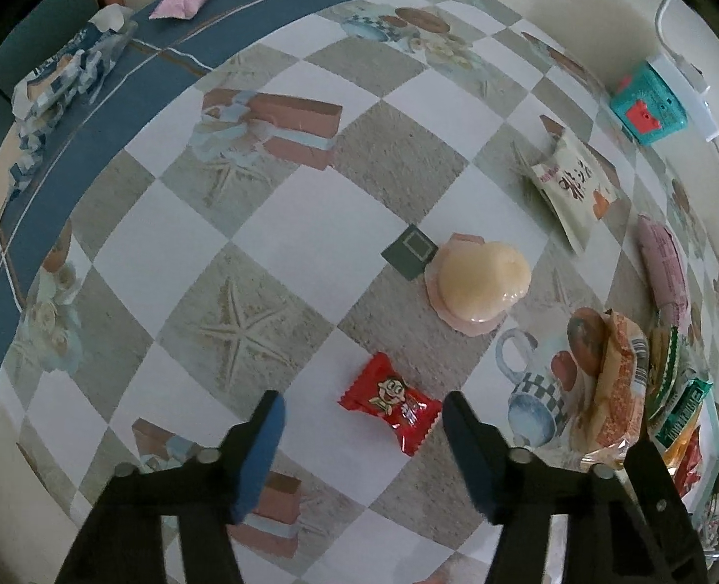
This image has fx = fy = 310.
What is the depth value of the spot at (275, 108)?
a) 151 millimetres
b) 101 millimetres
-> a)
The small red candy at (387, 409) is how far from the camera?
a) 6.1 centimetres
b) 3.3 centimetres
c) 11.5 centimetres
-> c)
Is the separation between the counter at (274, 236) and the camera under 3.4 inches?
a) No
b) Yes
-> a)
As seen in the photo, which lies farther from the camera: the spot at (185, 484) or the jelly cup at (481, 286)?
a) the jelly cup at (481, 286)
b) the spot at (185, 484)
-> a)
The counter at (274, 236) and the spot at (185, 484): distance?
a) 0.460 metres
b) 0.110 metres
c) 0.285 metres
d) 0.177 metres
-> b)
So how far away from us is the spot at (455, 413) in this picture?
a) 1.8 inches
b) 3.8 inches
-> b)
